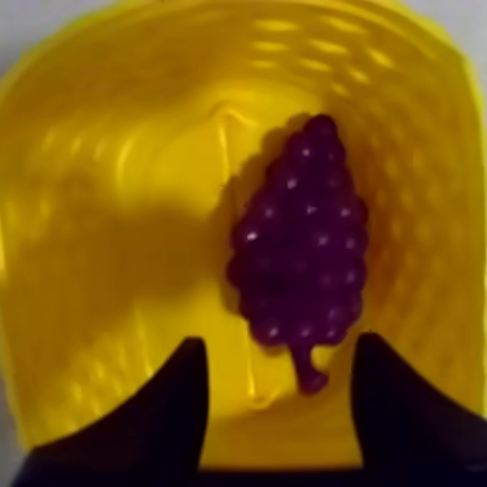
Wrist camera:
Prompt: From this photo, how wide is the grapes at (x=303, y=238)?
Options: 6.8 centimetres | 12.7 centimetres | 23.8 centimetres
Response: 6.8 centimetres

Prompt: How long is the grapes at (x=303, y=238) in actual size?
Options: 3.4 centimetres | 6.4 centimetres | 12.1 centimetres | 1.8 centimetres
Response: 12.1 centimetres

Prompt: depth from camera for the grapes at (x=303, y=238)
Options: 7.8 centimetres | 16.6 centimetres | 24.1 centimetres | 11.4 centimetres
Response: 24.1 centimetres

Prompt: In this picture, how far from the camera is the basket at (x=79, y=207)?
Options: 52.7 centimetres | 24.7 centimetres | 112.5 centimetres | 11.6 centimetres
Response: 24.7 centimetres

